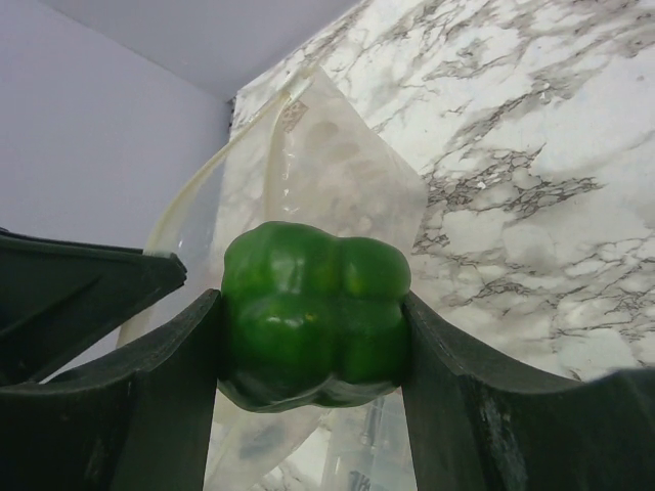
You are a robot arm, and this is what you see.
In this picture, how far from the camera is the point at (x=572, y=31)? 0.327 meters.
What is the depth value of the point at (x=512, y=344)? 0.302 meters.
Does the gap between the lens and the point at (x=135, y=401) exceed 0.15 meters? No.
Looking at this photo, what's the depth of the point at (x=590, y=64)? 0.311 meters.
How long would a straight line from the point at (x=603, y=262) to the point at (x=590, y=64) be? 0.159 meters.
